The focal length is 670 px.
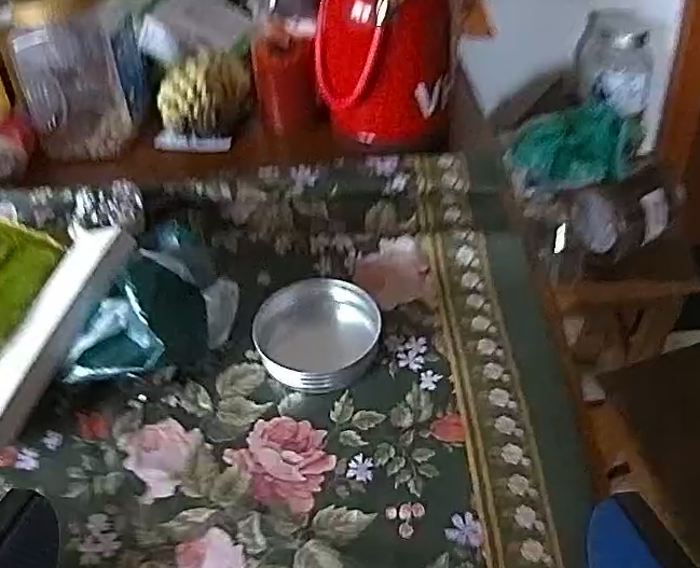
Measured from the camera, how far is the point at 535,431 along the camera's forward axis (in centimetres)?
33.0

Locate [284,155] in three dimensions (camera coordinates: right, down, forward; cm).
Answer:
(-5.3, -10.4, 53.1)

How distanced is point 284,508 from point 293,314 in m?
0.123

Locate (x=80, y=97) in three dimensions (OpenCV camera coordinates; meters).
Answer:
(-0.225, -0.160, 0.514)

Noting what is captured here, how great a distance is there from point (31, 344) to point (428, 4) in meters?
0.335

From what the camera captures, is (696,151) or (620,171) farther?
(696,151)

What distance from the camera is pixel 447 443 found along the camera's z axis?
1.082ft

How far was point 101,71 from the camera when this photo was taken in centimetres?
50.2

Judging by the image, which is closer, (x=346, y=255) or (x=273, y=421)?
(x=273, y=421)

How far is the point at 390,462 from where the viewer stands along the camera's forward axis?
1.063 feet

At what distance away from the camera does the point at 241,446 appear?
0.336m

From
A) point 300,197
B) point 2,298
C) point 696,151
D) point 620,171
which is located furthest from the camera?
point 696,151

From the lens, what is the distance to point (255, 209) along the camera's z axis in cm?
47.1

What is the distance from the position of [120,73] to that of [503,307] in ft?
1.182

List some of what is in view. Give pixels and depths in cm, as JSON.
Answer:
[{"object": "tin", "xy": [319, 331], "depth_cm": 38.4}]

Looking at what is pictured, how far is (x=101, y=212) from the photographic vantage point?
42.4 centimetres

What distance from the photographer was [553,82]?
85.0 cm

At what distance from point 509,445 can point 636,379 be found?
40.3 centimetres
